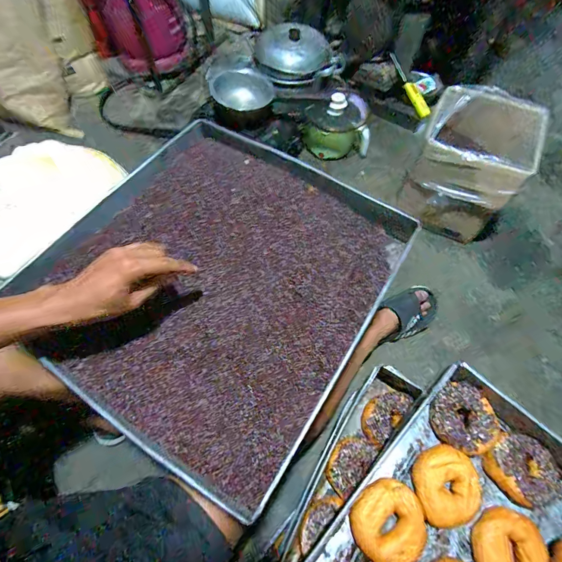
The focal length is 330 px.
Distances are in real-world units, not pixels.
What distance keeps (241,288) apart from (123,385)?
20.6cm

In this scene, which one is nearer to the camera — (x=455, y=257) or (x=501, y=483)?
(x=501, y=483)

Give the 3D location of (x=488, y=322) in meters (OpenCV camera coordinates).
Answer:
(0.646, 0.128, 1.035)

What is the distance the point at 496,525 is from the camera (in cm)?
47.1

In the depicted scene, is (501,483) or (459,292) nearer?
(501,483)

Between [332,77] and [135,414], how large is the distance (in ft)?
3.940

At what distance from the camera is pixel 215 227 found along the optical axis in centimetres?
54.8

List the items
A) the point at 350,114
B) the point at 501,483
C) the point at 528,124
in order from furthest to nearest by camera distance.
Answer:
the point at 350,114 → the point at 528,124 → the point at 501,483

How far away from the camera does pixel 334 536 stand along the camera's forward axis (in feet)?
1.527

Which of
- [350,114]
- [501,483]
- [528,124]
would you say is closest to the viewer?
[501,483]

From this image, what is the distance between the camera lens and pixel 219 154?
596mm

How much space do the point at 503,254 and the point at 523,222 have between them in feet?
0.409

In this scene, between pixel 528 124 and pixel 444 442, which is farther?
pixel 528 124

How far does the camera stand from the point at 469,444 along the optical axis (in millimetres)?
494

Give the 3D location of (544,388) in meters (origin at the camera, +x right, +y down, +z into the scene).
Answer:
(0.741, 0.302, 0.934)

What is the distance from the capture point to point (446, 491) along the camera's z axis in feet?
1.584

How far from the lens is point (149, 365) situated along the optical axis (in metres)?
0.455

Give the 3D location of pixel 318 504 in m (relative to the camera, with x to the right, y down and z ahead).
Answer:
(0.060, 0.356, 0.528)

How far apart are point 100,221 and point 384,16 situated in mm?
1159

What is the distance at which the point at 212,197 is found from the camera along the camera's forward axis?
56.8 centimetres

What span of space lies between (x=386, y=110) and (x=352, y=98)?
337 mm

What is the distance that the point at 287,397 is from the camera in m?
0.429

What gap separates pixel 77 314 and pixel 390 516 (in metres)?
0.489
